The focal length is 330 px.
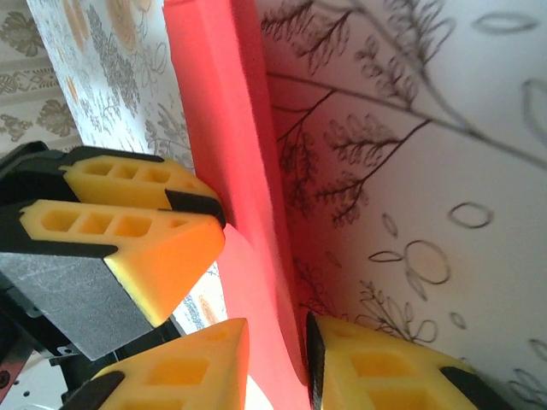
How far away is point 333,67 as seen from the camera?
0.206ft

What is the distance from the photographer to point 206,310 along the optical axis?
243mm

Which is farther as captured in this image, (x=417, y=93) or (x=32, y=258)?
(x=32, y=258)

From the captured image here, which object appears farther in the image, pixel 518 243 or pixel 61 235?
pixel 61 235

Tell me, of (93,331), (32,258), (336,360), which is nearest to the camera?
(336,360)

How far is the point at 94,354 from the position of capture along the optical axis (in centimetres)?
12.4

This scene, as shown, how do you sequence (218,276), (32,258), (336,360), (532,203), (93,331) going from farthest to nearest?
1. (218,276)
2. (93,331)
3. (32,258)
4. (336,360)
5. (532,203)

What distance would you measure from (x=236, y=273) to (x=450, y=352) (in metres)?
0.09

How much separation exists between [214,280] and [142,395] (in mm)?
138

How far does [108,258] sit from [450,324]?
8.8cm

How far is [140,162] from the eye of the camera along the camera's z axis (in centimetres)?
14.1

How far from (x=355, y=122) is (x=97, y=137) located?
1.346 ft

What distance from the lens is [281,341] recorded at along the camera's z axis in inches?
4.47

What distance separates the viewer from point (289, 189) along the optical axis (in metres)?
0.09

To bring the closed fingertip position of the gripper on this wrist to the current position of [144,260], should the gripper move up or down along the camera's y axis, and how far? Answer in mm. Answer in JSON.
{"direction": "up", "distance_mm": 19}

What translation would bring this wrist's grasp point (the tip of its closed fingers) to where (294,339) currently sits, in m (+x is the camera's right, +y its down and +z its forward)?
(0.004, 0.001, -0.003)

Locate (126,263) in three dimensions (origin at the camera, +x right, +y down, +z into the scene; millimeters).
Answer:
(-44, 17, 97)

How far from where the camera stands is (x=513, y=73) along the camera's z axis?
4.0 centimetres

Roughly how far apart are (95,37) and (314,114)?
0.21 meters

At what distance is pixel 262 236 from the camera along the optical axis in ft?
0.32

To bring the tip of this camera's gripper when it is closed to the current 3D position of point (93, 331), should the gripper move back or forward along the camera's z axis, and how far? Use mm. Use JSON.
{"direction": "forward", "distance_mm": 22}

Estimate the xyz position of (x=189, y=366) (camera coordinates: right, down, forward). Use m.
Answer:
(-0.018, 0.034, 0.070)

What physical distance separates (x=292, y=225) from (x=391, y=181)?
0.132 feet

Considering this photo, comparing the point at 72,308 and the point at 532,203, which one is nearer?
the point at 532,203

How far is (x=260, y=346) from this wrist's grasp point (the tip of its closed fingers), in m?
0.06

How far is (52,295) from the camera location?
0.10 metres

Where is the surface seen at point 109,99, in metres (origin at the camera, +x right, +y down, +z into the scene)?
(-0.126, -0.080, 0.252)
